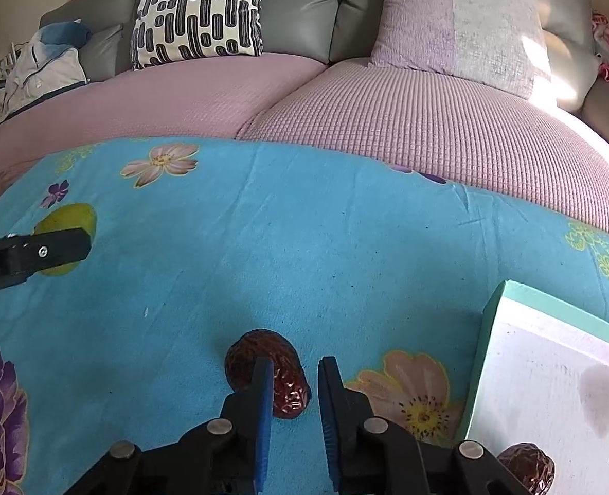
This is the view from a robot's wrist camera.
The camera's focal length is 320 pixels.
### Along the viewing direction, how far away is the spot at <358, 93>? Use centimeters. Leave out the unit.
41.7

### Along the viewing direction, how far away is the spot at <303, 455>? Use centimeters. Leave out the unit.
12.0

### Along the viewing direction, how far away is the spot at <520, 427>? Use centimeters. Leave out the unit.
11.4

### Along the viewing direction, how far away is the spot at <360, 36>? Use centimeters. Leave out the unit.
67.2

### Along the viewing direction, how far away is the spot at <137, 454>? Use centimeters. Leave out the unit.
5.5

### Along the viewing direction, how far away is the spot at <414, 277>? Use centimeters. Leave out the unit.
18.8

